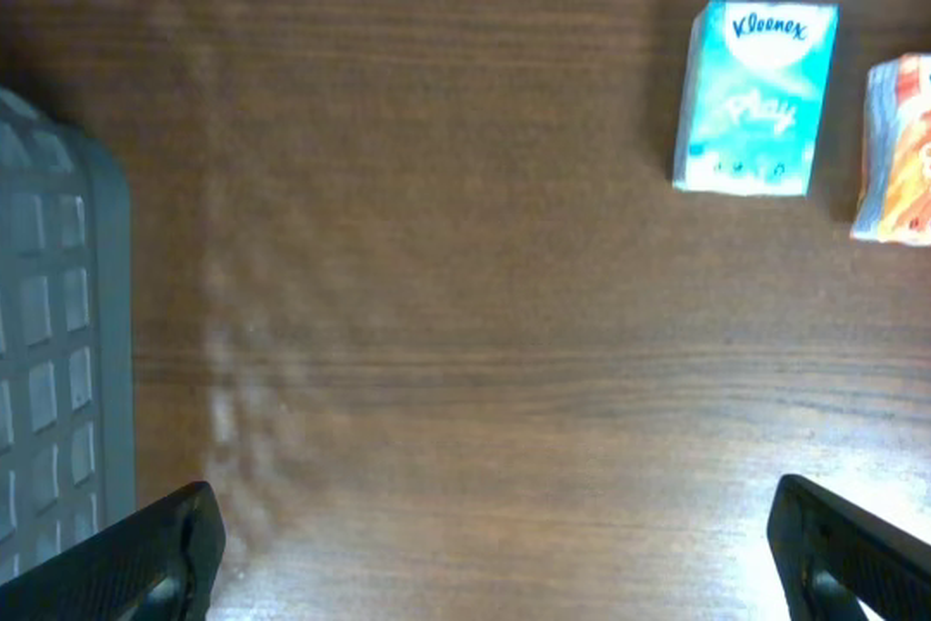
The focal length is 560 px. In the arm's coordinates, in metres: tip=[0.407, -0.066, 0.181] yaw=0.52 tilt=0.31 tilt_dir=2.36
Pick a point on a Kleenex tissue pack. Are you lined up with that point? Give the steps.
Kleenex tissue pack: at (761, 42)
Where the gripper would land: (530, 318)
Offset right in the picture ~ 0.093 m
Offset up in the picture ~ 0.122 m
Picture right, in the arm's axes = (cos(yaw), sin(yaw)) = (cos(0.52), sin(0.52)) = (0.868, 0.497)
Picture up, in the arm's axes = (-sin(yaw), cos(yaw)) = (-0.497, 0.868)
Move = offset right * picture right + offset up * picture up = 0.093 * (0.868, 0.497) + 0.122 * (-0.497, 0.868) = (0.020, 0.152) m
New position = tip + move = (0.407, -0.066) + (0.020, 0.152) = (0.427, 0.086) m
Length of the move = sqrt(0.020**2 + 0.152**2) = 0.153 m
Lined up (within 0.02 m)? 0.153 >= 0.02, so no
